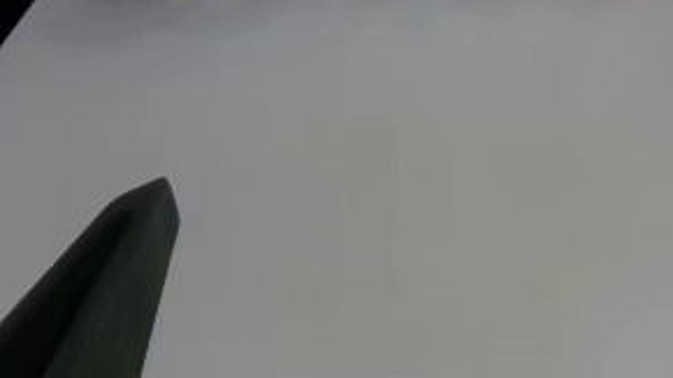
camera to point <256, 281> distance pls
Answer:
30.3 centimetres
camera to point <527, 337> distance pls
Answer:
26.7 centimetres
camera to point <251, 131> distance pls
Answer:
38.5 centimetres
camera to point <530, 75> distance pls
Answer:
40.6 centimetres
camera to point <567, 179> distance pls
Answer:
33.4 centimetres
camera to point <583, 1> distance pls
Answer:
46.8 centimetres
